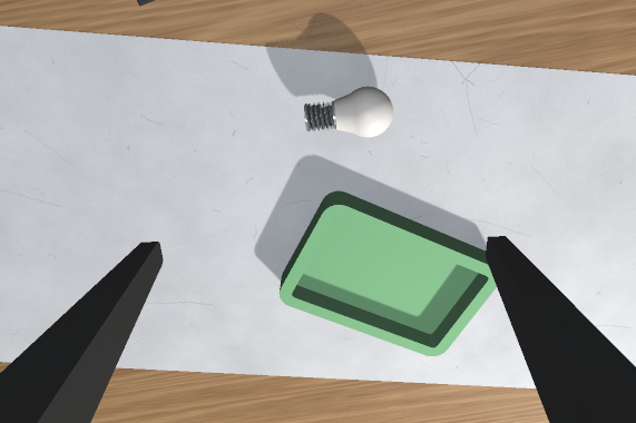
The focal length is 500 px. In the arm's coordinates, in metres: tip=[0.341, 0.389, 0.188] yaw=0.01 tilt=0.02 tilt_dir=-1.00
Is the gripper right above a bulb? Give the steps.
Bulb: at (352, 112)
Spot straight below the gripper: (327, 109)
Error right in the picture ≈ 0.011 m
Error up in the picture ≈ 0.001 m
Picture right, in the arm's axes = (cos(yaw), sin(yaw)) = (cos(0.01), sin(0.01)) = (1.000, 0.010)
Picture up, in the arm's axes = (-sin(yaw), cos(yaw)) = (-0.010, 1.000)
Move = error right × picture right + error up × picture up = 0.011 × (1.000, 0.010) + 0.001 × (-0.010, 1.000) = (0.011, 0.001) m
New position = tip + move = (0.341, 0.389) + (0.011, 0.001) = (0.352, 0.390) m
Length of the move = √(0.011² + 0.001²) = 0.011 m
Lined up (within 0.02 m)? 0.011 < 0.02, so yes
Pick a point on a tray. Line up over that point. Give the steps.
Tray: at (385, 275)
Spot straight below the gripper: (327, 109)
Error right in the picture ≈ 0.031 m
Error up in the picture ≈ -0.106 m
Picture right, in the arm's axes = (cos(yaw), sin(yaw)) = (cos(0.01), sin(0.01)) = (1.000, 0.010)
Picture up, in the arm's axes = (-sin(yaw), cos(yaw)) = (-0.010, 1.000)
Move = error right × picture right + error up × picture up = 0.031 × (1.000, 0.010) + (-0.106) × (-0.010, 1.000) = (0.032, -0.106) m
New position = tip + move = (0.341, 0.389) + (0.032, -0.106) = (0.373, 0.283) m
Length of the move = √(0.032² + (-0.106)²) = 0.111 m
Lined up before the move (within 0.02 m)? 0.111 ≥ 0.02, so no
